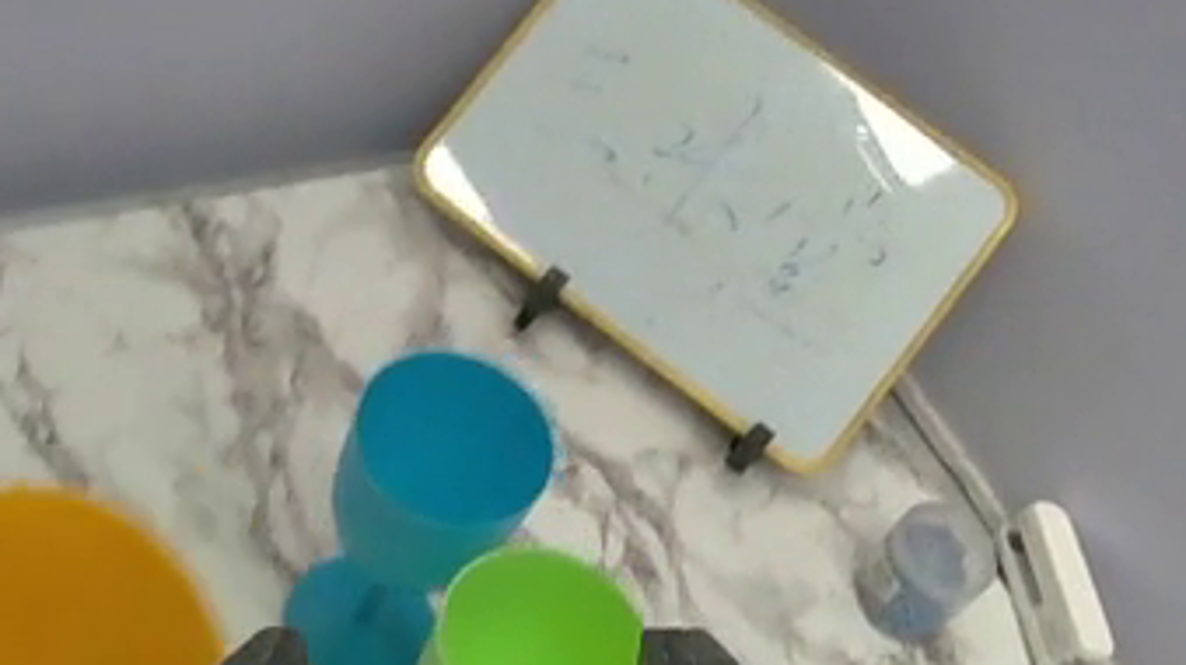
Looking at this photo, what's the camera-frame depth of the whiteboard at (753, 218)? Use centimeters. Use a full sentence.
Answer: Along the camera's viewing axis, the whiteboard at (753, 218) is 80 cm out.
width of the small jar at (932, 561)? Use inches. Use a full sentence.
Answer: The width across the small jar at (932, 561) works out to 2 in.
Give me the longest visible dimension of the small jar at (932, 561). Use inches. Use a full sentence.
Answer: End to end, the small jar at (932, 561) spans about 3 in.
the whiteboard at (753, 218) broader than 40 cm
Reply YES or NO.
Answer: NO.
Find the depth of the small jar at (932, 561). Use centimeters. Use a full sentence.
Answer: The distance between the lens and the small jar at (932, 561) is 74 cm.
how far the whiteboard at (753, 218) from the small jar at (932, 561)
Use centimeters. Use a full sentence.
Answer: Between the whiteboard at (753, 218) and the small jar at (932, 561), the distance is 22 cm.
